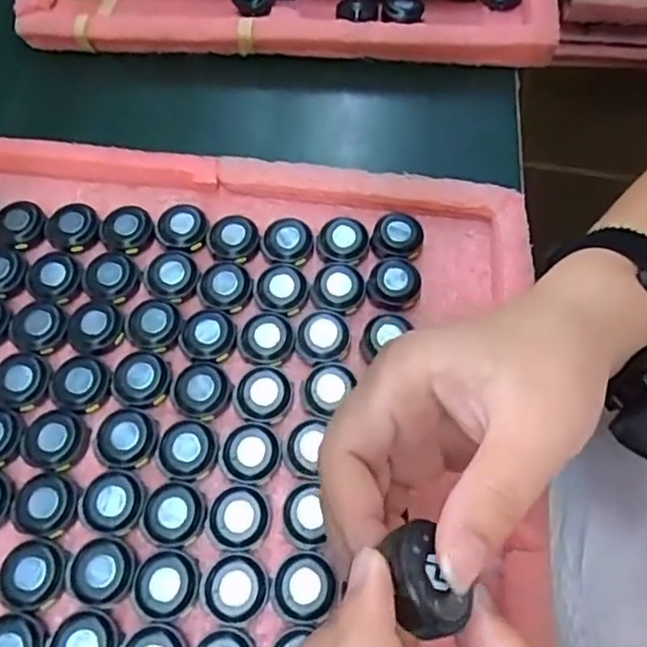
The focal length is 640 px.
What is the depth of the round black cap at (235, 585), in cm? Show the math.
Endpoints: (234, 555), (234, 623)
Actual size ≈ 3.1 cm
Size in the image = 623 − 555 = 68 px
Depth = focal length × actual size ÷ size in the image = 640 × 3.1 ÷ 68 = 29.2 cm
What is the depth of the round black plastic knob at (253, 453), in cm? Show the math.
Endpoints: (250, 424), (250, 483)
Actual size ≈ 3.0 cm
Size in the image = 483 − 424 = 59 px
Depth = focal length × actual size ÷ size in the image = 640 × 3.0 ÷ 59 = 32.5 cm
